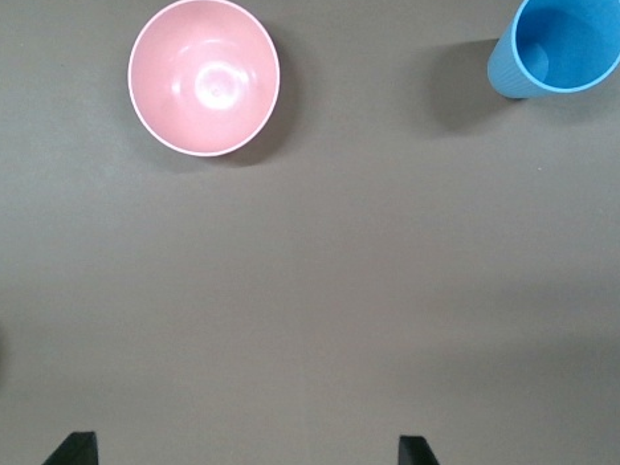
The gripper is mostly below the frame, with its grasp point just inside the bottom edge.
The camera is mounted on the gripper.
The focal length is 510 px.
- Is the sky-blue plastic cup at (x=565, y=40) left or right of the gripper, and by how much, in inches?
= right by 9.9
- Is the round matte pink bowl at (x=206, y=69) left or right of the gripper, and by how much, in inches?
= left by 2.5
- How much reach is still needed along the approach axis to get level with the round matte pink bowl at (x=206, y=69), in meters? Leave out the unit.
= 0.349
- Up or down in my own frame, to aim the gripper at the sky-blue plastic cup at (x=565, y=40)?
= up
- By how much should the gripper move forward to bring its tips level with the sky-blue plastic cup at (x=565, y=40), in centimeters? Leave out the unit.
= 29.3
